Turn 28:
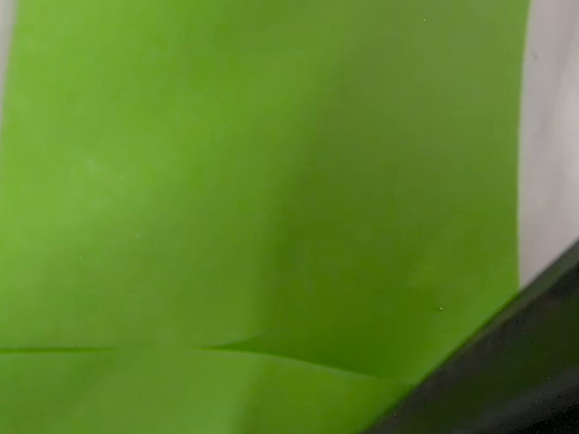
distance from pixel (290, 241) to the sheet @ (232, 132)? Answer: Around 21 millimeters
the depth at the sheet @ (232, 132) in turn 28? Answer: Around 100 millimeters
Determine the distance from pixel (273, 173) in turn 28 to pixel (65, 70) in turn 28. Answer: Around 39 millimeters
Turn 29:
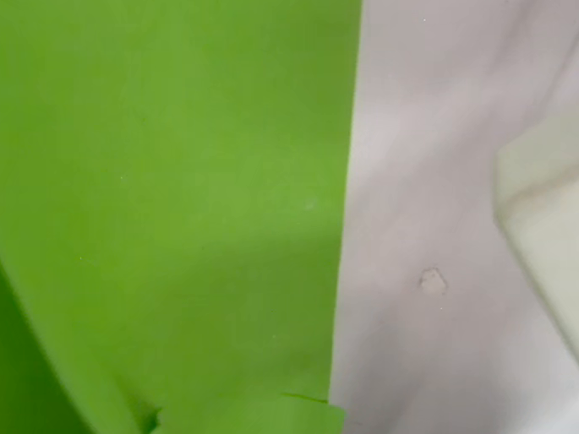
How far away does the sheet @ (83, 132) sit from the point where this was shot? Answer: Around 96 millimeters
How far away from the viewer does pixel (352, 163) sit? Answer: Around 135 millimeters
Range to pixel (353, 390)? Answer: Around 145 millimeters
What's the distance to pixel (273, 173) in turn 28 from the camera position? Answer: Around 104 millimeters
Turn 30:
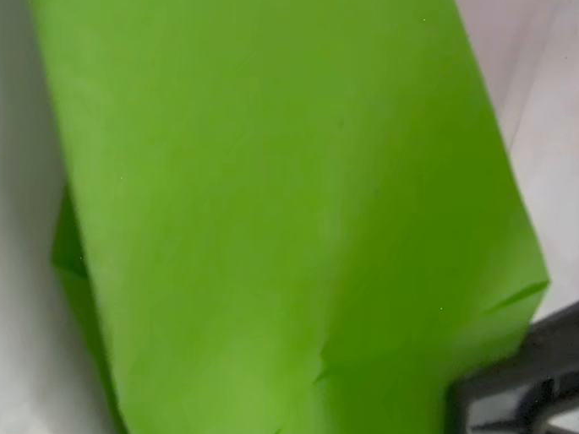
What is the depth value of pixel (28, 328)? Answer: Around 67 millimeters
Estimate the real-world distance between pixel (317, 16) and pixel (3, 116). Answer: Around 49 millimeters
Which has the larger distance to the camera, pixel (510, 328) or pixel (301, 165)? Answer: Pixel (510, 328)
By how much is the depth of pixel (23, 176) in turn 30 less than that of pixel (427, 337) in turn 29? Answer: 94 millimeters
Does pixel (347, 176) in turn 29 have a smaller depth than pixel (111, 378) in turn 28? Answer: Nope
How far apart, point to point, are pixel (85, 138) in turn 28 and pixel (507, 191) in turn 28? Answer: Around 88 millimeters
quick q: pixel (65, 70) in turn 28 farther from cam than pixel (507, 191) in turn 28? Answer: Nope
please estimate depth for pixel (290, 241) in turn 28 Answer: Around 105 millimeters
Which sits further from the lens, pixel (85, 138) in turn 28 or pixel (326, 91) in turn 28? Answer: Pixel (326, 91) in turn 28
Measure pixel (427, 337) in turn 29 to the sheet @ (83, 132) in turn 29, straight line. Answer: Around 105 millimeters
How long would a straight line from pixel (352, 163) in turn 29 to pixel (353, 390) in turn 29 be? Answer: Around 53 millimeters
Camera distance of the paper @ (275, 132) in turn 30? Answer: Around 85 millimeters
